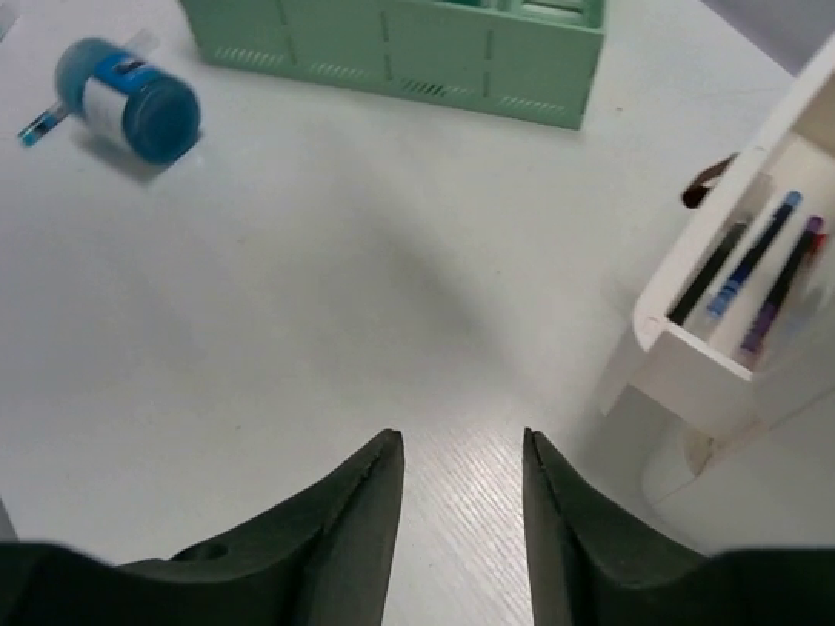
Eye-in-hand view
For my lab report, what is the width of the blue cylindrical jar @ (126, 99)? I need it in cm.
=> ~5.9 cm
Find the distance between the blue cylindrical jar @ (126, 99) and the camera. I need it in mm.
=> ~405 mm
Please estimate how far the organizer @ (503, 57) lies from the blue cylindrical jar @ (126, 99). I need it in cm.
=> ~26.8 cm
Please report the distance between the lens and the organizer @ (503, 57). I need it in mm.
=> ~455 mm
